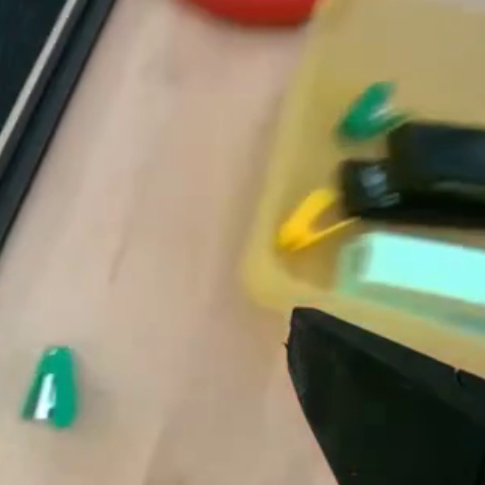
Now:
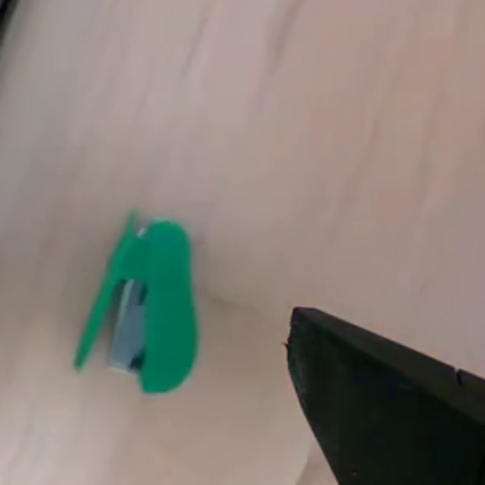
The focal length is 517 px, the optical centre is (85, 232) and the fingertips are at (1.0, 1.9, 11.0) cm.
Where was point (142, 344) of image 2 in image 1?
[53, 405]
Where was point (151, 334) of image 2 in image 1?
[57, 400]
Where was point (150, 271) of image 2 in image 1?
[56, 369]
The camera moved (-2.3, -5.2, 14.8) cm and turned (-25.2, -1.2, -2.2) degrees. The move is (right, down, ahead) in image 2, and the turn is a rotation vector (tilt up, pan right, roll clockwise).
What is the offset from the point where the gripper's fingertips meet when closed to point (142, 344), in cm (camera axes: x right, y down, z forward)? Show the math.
Same point in image 1: (53, 405)
Lens distortion: small
Without the rotation = (53, 405) rotated by (25.2, 1.2, 2.2) degrees = (63, 170)
Shift in y = 170 − 344 = -174 px
Pixels from centre = 170 − 232 = -62 px
Depth = (focal length × move down − pixels from centre × move ahead) / shift = (517 × (-5.2) − (-62) × 14.8) / (-174) = (-2688.4 − (-917.6)) / (-174) = -1770.8 / (-174) = 10.2 cm
Right of the camera = (x − centre x) × depth / focal length = (142 − 85) × 10.2 / 517 = 1.1 cm
Down from the camera = (y − centre y) × depth / focal length = (344 − 232) × 10.2 / 517 = 2.2 cm
From the fingertips = (right, down, depth) − fingertips = (1.1, 2.2, 10.2) − (1.0, 1.9, 11.0) = (0.1, 0.3, -0.8) cm
Between the fingers? yes
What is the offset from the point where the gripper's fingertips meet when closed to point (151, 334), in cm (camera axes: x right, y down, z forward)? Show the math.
Same point in image 1: (57, 400)
Lens distortion: small
Without the rotation = (57, 400) rotated by (25.2, 1.2, 2.2) degrees = (67, 166)
Shift in y = 166 − 334 = -168 px
Pixels from centre = 166 − 232 = -66 px
Depth = (focal length × move down − pixels from centre × move ahead) / shift = (517 × (-5.2) − (-66) × 14.8) / (-168) = (-2688.4 − (-976.8)) / (-168) = -1711.6 / (-168) = 10.2 cm
Right of the camera = (x − centre x) × depth / focal length = (151 − 85) × 10.2 / 517 = 1.3 cm
Down from the camera = (y − centre y) × depth / focal length = (334 − 232) × 10.2 / 517 = 2.0 cm
From the fingertips = (right, down, depth) − fingertips = (1.3, 2.0, 10.2) − (1.0, 1.9, 11.0) = (0.3, 0.1, -0.8) cm
Between the fingers? yes
